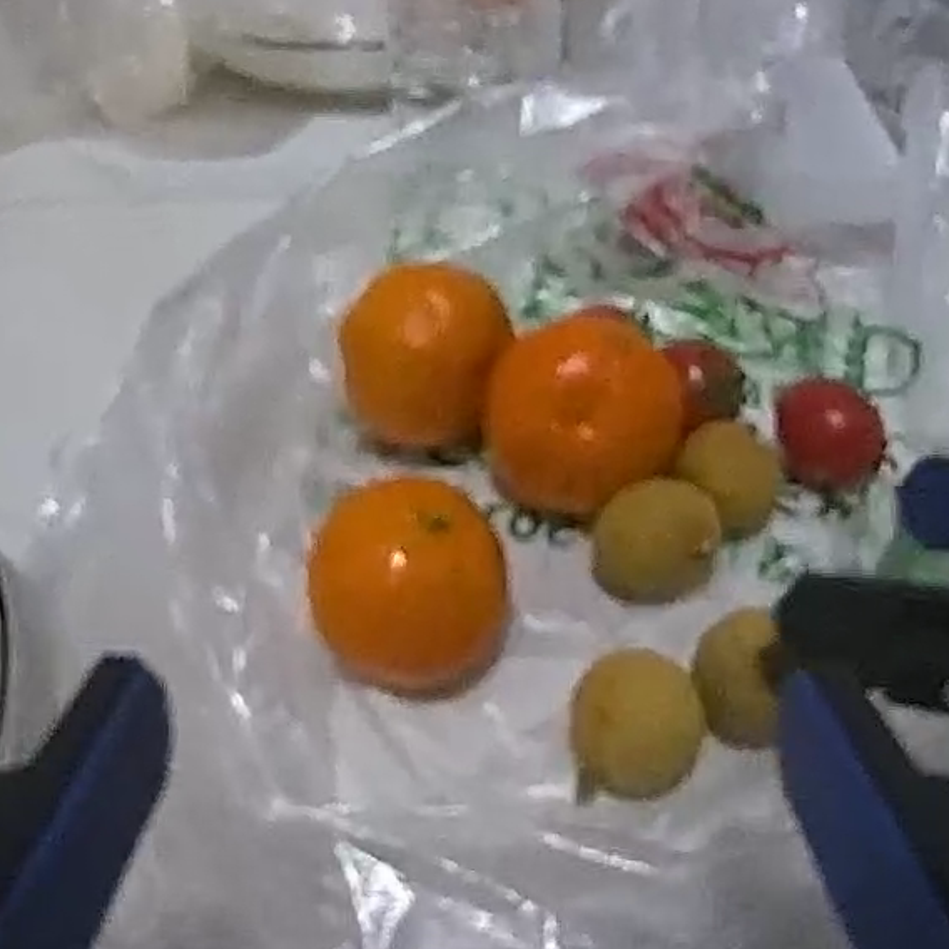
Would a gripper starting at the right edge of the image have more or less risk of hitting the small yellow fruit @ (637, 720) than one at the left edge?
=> more
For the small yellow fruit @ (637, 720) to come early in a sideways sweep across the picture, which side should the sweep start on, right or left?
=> right
